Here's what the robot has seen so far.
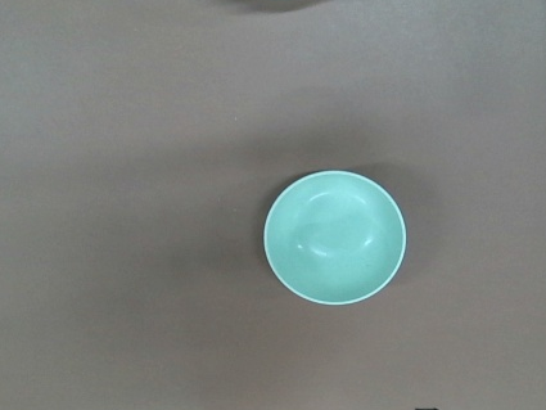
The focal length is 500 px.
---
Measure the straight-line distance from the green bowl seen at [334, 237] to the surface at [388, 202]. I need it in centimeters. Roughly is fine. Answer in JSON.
{"result_cm": 7}

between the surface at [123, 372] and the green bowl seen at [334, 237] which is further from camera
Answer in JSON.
{"result": "surface at [123, 372]"}

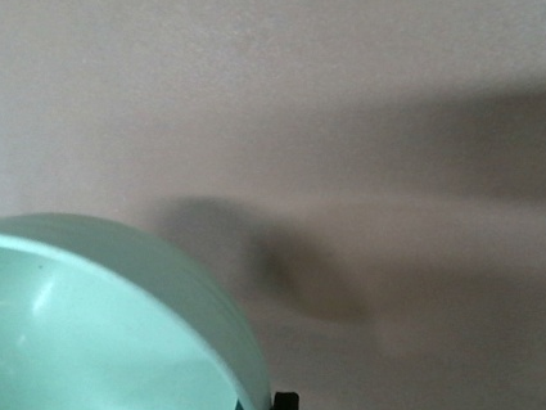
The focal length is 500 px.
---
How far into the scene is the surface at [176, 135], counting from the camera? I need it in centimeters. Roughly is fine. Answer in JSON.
{"result_cm": 21}

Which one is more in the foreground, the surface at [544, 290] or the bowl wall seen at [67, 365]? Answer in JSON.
{"result": "surface at [544, 290]"}

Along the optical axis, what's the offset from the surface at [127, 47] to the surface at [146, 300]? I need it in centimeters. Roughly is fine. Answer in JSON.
{"result_cm": -10}

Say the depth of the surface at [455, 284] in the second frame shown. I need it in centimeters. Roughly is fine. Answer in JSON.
{"result_cm": 15}

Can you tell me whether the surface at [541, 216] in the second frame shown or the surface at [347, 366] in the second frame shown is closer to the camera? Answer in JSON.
{"result": "surface at [541, 216] in the second frame shown"}

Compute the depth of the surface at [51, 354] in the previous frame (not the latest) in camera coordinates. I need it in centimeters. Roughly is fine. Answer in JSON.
{"result_cm": 61}

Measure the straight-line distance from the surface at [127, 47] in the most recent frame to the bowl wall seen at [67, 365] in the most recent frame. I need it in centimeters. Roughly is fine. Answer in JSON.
{"result_cm": 13}

